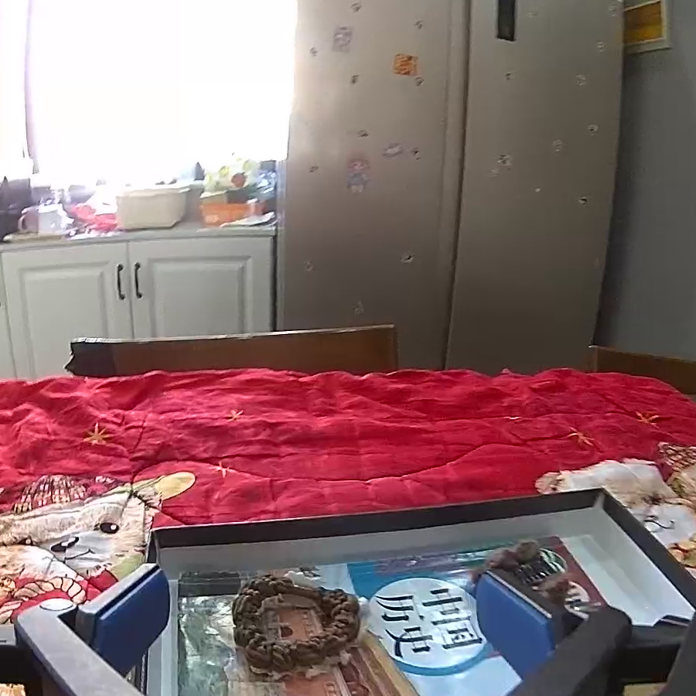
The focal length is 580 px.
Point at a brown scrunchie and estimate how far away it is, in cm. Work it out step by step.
Location: (336, 608)
Edges: (233, 623), (359, 623)
Apparent size = 359 - 233 = 126 px
True size ~ 6.7 cm
Distance = focal length * true size / apparent size = 580 * 6.7 / 126 = 30.8 cm
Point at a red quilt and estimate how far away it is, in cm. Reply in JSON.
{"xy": [255, 444], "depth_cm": 51.1}
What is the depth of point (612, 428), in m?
0.568
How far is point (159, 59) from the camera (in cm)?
178.6
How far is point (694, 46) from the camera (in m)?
1.001
